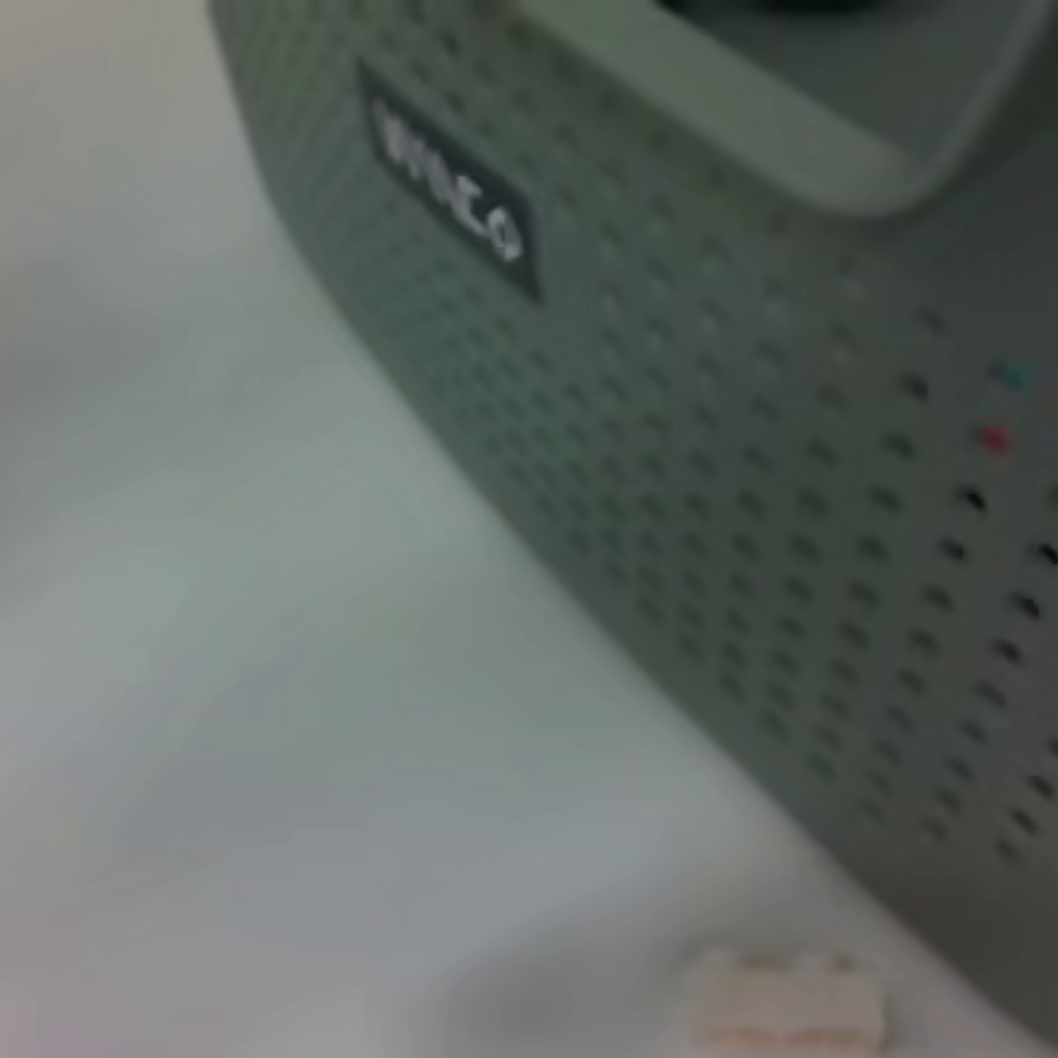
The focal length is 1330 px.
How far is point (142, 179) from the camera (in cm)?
39.8
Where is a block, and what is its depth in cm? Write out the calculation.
Pixel: (787, 997)
Opposite edges: (679, 1005), (884, 1005)
Size in the image = 884 − 679 = 205 px
True size ≈ 3.3 cm
Distance from the camera = focal length × true size / size in the image = 1330 × 3.3 / 205 = 21.4 cm
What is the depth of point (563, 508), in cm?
25.2
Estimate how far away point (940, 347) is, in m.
0.14
